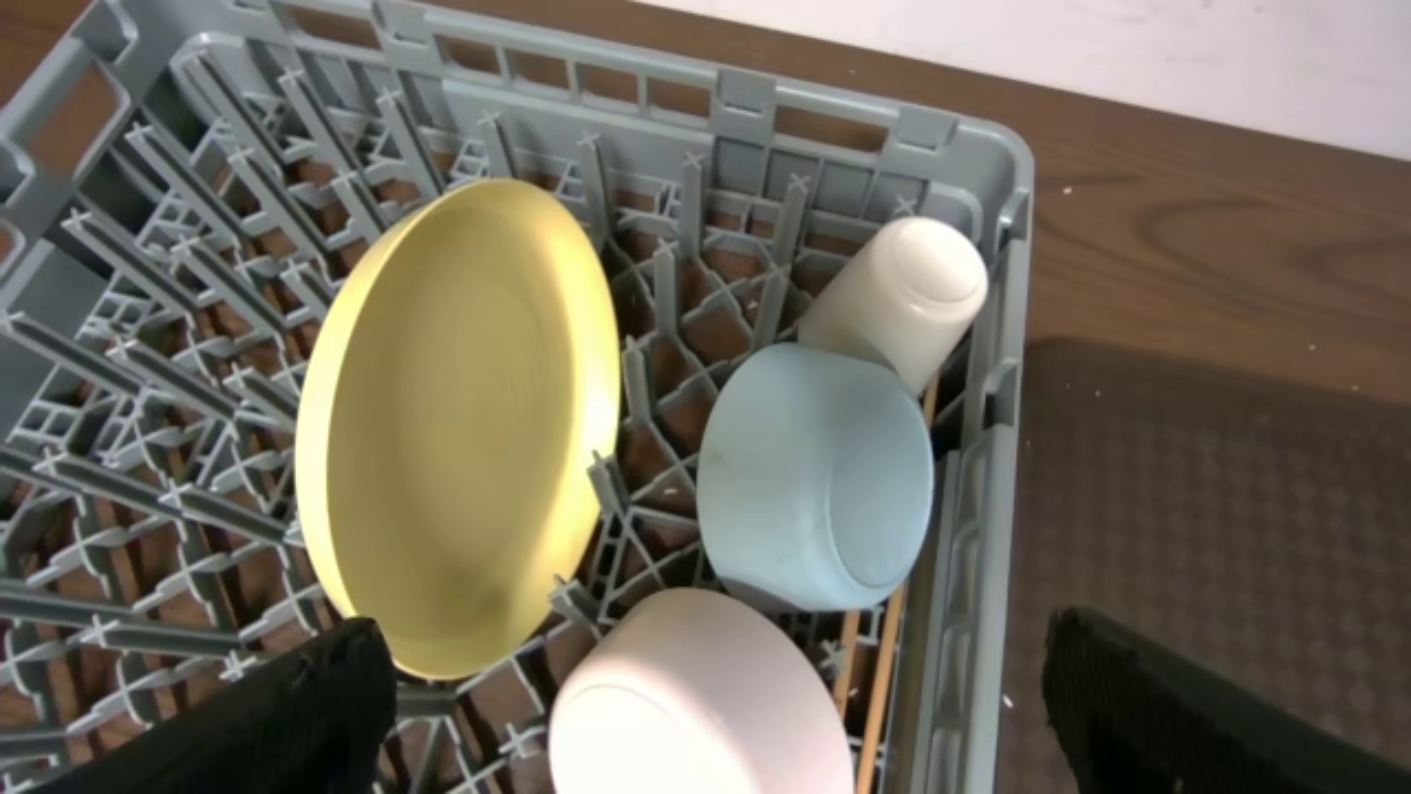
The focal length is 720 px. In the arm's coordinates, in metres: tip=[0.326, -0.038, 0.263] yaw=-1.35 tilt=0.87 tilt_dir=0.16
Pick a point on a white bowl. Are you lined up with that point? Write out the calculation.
White bowl: pixel (695, 706)
Spot straight below the gripper: (671, 687)
Offset right in the picture ≈ 0.008 m
Offset up in the picture ≈ -0.006 m
Picture right, in the arm's axes = (cos(yaw), sin(yaw)) = (cos(-1.35), sin(-1.35)) = (0.219, -0.976)
Picture up, in the arm's axes = (-sin(yaw), cos(yaw)) = (0.976, 0.219)
Move = offset right * picture right + offset up * picture up = 0.008 * (0.219, -0.976) + (-0.006) * (0.976, 0.219) = (-0.004, -0.009) m
New position = tip + move = (0.326, -0.038) + (-0.004, -0.009) = (0.322, -0.047) m
Length of the move = sqrt((-0.004)^2 + (-0.009)^2) = 0.010 m
Lined up (within 0.02 m)? 0.010 < 0.02, so yes
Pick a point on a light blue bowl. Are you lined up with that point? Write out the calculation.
Light blue bowl: pixel (816, 477)
Spot straight below the gripper: (671, 687)
Offset right in the picture ≈ 0.051 m
Offset up in the picture ≈ 0.072 m
Picture right, in the arm's axes = (cos(yaw), sin(yaw)) = (cos(-1.35), sin(-1.35)) = (0.219, -0.976)
Picture up, in the arm's axes = (-sin(yaw), cos(yaw)) = (0.976, 0.219)
Move = offset right * picture right + offset up * picture up = 0.051 * (0.219, -0.976) + 0.072 * (0.976, 0.219) = (0.081, -0.034) m
New position = tip + move = (0.326, -0.038) + (0.081, -0.034) = (0.407, -0.072) m
Length of the move = sqrt(0.081^2 + (-0.034)^2) = 0.088 m
Lined up (within 0.02 m)? 0.088 >= 0.02, so no
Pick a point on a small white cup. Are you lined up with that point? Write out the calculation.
Small white cup: pixel (905, 298)
Spot straight below the gripper: (671, 687)
Offset right in the picture ≈ 0.099 m
Offset up in the picture ≈ 0.161 m
Picture right, in the arm's axes = (cos(yaw), sin(yaw)) = (cos(-1.35), sin(-1.35)) = (0.219, -0.976)
Picture up, in the arm's axes = (-sin(yaw), cos(yaw)) = (0.976, 0.219)
Move = offset right * picture right + offset up * picture up = 0.099 * (0.219, -0.976) + 0.161 * (0.976, 0.219) = (0.179, -0.061) m
New position = tip + move = (0.326, -0.038) + (0.179, -0.061) = (0.505, -0.099) m
Length of the move = sqrt(0.179^2 + (-0.061)^2) = 0.189 m
Lined up (within 0.02 m)? 0.189 >= 0.02, so no
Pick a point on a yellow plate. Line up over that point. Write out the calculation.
Yellow plate: pixel (453, 420)
Spot straight below the gripper: (671, 687)
Offset right in the picture ≈ -0.086 m
Offset up in the picture ≈ 0.095 m
Picture right, in the arm's axes = (cos(yaw), sin(yaw)) = (cos(-1.35), sin(-1.35)) = (0.219, -0.976)
Picture up, in the arm's axes = (-sin(yaw), cos(yaw)) = (0.976, 0.219)
Move = offset right * picture right + offset up * picture up = -0.086 * (0.219, -0.976) + 0.095 * (0.976, 0.219) = (0.074, 0.105) m
New position = tip + move = (0.326, -0.038) + (0.074, 0.105) = (0.400, 0.067) m
Length of the move = sqrt(0.074^2 + 0.105^2) = 0.128 m
Lined up before the move (within 0.02 m)? 0.128 >= 0.02, so no
